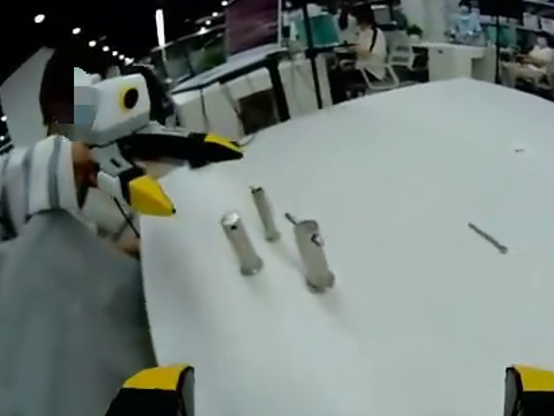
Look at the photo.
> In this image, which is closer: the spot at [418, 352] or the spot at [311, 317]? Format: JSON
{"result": "spot at [418, 352]"}
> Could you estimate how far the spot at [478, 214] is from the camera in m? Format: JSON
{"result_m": 0.260}
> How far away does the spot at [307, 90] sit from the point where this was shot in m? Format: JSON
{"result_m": 2.066}
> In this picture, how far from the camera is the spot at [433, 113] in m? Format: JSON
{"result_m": 0.554}
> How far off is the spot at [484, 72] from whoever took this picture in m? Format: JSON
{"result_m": 2.733}
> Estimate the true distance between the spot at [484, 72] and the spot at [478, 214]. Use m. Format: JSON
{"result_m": 3.933}
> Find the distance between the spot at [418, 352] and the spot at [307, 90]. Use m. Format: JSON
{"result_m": 2.152}
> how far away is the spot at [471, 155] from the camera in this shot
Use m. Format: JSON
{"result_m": 0.370}
